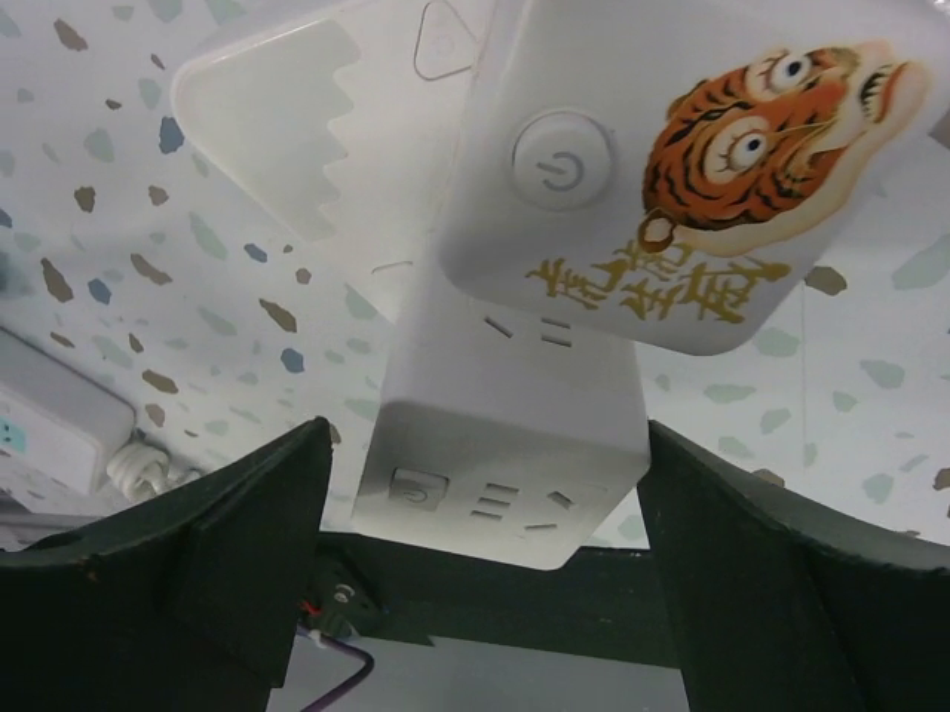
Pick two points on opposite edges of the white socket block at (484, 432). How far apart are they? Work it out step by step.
True size: about 5.8 cm
Endpoints: (381, 411), (648, 467)
Size in pixels = sqrt((648 - 381)^2 + (467 - 411)^2) = 273 px
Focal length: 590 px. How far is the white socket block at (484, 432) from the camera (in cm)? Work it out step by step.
Distance from the camera = focal length * true size / size in pixels = 590 * 5.8 / 273 = 12.5 cm
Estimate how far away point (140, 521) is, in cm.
8.4
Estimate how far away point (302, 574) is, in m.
0.130
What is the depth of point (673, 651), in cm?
33.3
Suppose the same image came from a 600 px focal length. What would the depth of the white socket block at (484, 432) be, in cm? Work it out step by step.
Distance from the camera = focal length * true size / size in pixels = 600 * 5.8 / 273 = 12.7 cm
